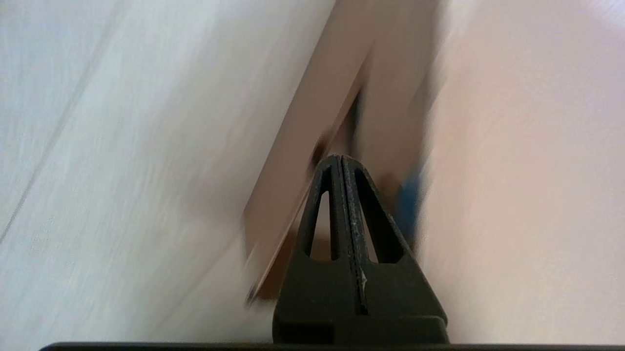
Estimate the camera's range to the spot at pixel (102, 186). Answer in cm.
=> 27.7
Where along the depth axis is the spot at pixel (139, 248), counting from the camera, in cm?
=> 30.4
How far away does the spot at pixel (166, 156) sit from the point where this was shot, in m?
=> 0.285
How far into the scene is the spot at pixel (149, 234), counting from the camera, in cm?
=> 30.3
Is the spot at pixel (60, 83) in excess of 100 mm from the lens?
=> yep
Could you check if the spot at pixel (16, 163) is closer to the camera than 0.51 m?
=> yep
